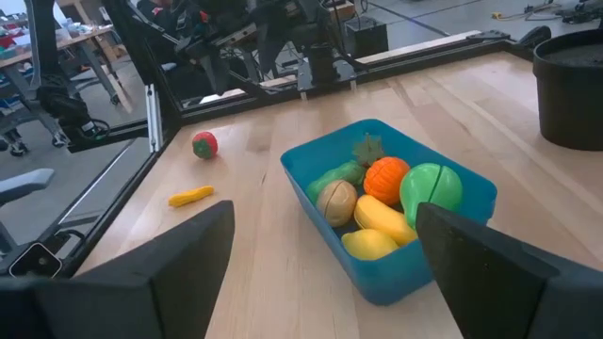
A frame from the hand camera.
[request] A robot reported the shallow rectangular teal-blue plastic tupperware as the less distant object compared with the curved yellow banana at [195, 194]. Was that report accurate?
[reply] yes
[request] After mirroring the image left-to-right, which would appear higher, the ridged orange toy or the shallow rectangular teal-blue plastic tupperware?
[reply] the ridged orange toy
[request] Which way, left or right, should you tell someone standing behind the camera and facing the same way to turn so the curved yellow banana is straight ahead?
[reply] left
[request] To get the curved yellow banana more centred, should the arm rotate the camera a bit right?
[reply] no
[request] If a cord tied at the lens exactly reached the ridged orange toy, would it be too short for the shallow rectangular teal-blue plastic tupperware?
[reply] no
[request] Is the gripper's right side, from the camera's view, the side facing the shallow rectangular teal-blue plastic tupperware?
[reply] yes
